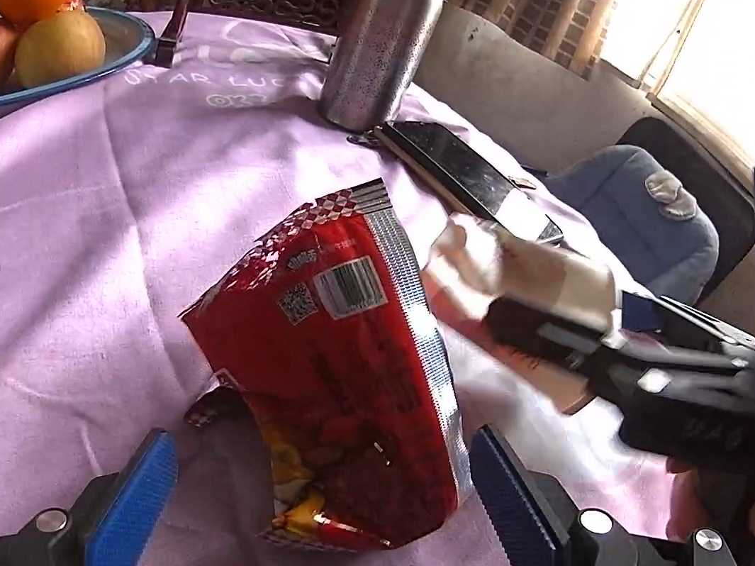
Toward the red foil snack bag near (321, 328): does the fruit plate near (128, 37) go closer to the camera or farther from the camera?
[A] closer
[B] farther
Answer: A
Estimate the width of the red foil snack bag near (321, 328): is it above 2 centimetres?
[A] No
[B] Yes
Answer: B
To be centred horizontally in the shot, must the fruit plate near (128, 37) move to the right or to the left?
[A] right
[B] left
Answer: A
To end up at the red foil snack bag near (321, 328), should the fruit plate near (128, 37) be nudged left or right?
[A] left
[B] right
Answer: B
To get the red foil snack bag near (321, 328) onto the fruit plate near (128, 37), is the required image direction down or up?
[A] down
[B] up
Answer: B
